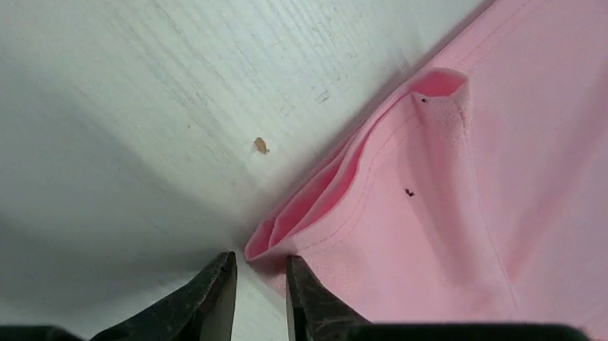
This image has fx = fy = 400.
Is the pink cloth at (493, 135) left or right of the gripper, and by how much?
A) left 11 centimeters B) right 11 centimeters
B)
What is the depth value of the pink cloth?
A) 87 centimeters B) 53 centimeters C) 33 centimeters D) 20 centimeters
D)
